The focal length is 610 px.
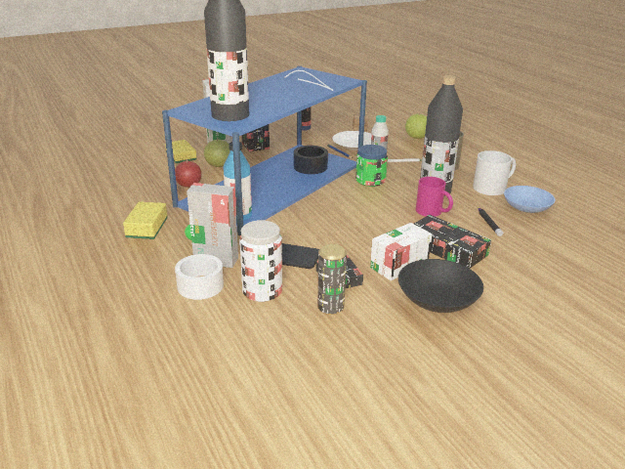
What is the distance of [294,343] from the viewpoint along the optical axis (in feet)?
3.681

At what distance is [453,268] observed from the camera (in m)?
1.283

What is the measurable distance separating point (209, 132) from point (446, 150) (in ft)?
2.358

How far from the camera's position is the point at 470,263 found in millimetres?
1335

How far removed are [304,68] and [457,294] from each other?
2.836 feet

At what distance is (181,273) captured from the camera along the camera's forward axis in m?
1.229

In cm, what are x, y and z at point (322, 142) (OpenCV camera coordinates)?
(3.3, -29.6, 197.2)

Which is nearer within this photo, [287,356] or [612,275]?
[287,356]

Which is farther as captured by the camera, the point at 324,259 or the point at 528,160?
the point at 528,160

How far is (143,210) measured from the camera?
1.469 meters

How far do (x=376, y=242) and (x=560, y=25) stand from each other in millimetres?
2919

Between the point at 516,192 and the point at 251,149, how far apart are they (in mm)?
789

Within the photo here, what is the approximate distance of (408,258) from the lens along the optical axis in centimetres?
130.7

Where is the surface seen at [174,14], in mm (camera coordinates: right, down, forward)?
(-789, -1257, 3505)

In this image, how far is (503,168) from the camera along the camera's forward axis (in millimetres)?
1620

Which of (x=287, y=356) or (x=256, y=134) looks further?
(x=256, y=134)

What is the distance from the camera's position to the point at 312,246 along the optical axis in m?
1.415
